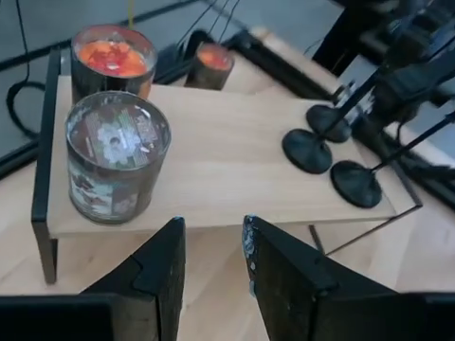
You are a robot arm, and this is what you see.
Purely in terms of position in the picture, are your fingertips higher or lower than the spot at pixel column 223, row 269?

higher

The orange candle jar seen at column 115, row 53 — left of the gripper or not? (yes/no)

yes

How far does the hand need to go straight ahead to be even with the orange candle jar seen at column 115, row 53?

about 22.1 cm

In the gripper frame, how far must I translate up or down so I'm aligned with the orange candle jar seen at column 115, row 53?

up: 6.4 cm

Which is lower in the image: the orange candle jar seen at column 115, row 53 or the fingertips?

the fingertips

